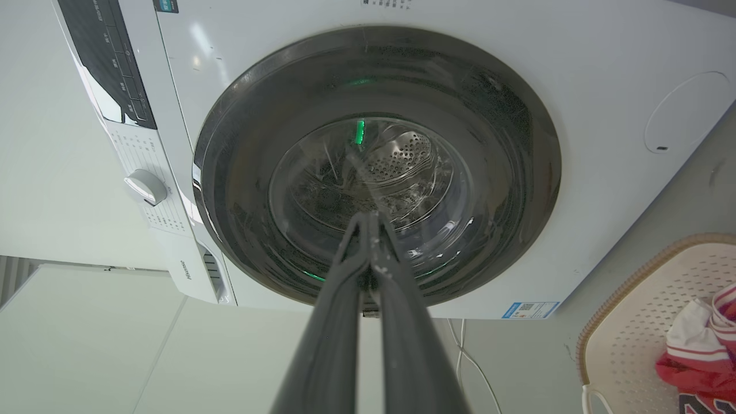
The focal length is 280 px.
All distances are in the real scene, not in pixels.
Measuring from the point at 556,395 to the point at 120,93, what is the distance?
3.257 ft

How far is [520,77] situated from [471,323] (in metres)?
0.983

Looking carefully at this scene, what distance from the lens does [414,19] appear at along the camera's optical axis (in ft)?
0.920

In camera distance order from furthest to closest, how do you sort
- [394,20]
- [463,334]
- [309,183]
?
[463,334] > [309,183] > [394,20]

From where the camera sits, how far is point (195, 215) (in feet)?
1.494

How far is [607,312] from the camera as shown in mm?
385

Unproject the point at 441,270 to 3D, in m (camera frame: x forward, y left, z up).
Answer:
(0.495, -0.132, -0.117)

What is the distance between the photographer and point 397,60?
270mm

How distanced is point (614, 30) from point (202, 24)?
0.441 metres

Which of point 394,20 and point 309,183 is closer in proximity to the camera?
point 394,20

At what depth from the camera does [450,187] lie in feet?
1.382

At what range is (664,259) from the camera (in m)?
0.312

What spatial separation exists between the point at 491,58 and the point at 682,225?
0.411m

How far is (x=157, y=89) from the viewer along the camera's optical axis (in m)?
0.346

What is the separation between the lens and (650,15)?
0.934 ft

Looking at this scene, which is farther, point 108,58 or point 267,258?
point 267,258

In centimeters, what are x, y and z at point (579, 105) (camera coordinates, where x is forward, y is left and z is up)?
(34.3, -26.2, 11.9)

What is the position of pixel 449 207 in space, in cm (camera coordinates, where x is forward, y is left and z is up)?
(44.5, -13.0, -0.6)

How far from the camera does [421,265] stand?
51.0 centimetres

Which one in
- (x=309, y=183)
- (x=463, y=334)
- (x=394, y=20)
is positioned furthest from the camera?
(x=463, y=334)

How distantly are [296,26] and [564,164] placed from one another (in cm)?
38.3

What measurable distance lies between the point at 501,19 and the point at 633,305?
0.403 m
